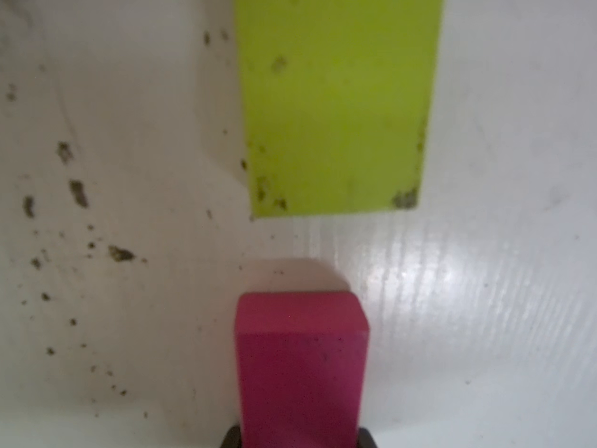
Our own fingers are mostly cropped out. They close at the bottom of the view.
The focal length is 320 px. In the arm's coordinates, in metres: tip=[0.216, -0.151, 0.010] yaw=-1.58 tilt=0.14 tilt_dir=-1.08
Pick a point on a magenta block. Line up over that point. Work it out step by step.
Magenta block: at (301, 375)
Where the gripper would land: (300, 443)
Gap right in the picture: about -0.001 m
Gap up in the picture: about 0.036 m
Picture right, in the arm's axes = (cos(yaw), sin(yaw)) = (cos(-1.58), sin(-1.58)) = (-0.009, -1.000)
Picture up, in the arm's axes = (-sin(yaw), cos(yaw)) = (1.000, -0.009)
Move = gap right * picture right + gap up * picture up = -0.001 * (-0.009, -1.000) + 0.036 * (1.000, -0.009) = (0.036, 0.001) m
Goal = tip + move = (0.216, -0.151) + (0.036, 0.001) = (0.252, -0.150) m
Length of the move = sqrt(0.036^2 + 0.001^2) = 0.036 m
Lined up before the move (within 0.02 m)? 0.036 >= 0.02, so no
